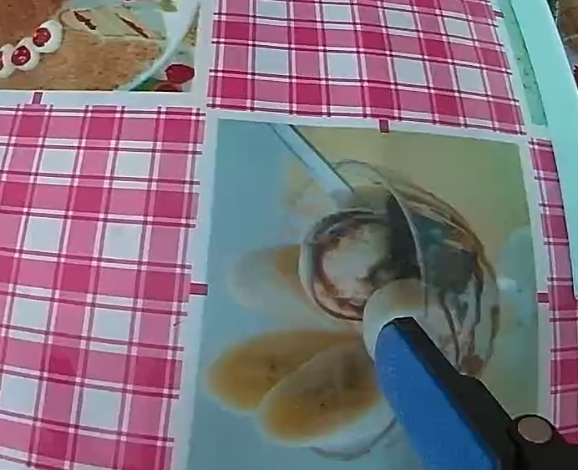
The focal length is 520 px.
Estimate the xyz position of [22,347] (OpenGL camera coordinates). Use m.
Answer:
(-0.079, -0.036, -0.139)

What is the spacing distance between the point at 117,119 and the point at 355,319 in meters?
0.10

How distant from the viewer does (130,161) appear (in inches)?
6.29

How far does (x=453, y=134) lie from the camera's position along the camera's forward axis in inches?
6.99

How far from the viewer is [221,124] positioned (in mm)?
167

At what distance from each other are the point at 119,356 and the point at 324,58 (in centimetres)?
12.5

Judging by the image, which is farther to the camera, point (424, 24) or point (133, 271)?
point (424, 24)

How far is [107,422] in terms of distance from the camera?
0.447 feet

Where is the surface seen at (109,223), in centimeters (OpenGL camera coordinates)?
(-5.6, 0.3, -15.3)

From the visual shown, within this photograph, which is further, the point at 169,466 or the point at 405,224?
the point at 405,224

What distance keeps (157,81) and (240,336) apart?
0.09 m

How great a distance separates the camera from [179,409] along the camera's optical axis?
14.1cm

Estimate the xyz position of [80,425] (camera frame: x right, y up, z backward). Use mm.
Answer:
(-58, -58, -135)

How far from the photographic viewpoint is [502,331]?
0.16m

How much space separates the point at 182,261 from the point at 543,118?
150 mm

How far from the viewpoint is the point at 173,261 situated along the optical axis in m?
0.15

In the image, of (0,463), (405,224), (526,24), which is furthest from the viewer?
(526,24)

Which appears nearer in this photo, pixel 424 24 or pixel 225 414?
pixel 225 414

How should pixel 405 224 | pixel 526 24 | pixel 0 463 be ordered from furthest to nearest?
pixel 526 24 → pixel 405 224 → pixel 0 463

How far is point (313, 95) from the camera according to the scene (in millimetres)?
175

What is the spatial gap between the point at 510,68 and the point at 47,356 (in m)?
0.20

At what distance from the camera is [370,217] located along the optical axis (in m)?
0.16
